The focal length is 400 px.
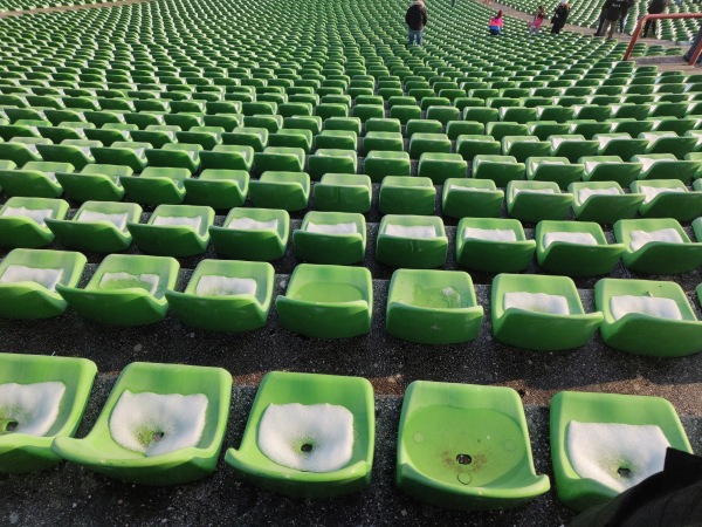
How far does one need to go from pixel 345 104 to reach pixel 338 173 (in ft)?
7.99

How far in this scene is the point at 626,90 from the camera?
645 centimetres

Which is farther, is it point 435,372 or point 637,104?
point 637,104

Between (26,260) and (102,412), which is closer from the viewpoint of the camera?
(102,412)

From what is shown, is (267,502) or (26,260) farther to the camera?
(26,260)

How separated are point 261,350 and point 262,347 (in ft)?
0.08

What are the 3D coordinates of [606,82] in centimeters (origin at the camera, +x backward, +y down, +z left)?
(-694, -315, -445)

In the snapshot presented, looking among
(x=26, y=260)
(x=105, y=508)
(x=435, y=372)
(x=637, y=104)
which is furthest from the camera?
(x=637, y=104)

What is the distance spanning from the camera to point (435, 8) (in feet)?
58.7

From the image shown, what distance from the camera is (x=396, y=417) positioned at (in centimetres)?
204

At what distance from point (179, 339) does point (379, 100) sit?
16.4 feet

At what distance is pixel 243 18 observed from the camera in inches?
611

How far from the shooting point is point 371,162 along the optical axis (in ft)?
13.7

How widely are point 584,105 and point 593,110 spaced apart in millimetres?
211

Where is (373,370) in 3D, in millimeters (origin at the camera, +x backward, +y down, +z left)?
(-2322, 624, -133)

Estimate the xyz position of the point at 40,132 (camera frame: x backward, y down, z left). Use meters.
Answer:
(-4.73, -1.55, 3.68)

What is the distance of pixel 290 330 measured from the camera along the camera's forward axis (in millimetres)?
2445

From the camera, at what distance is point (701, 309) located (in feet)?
8.67

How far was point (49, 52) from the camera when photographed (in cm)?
891

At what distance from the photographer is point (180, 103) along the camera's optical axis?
575 cm

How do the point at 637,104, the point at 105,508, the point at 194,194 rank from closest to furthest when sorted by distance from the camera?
the point at 105,508, the point at 194,194, the point at 637,104

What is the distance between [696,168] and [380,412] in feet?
12.9

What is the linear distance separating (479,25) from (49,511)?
17.4 metres
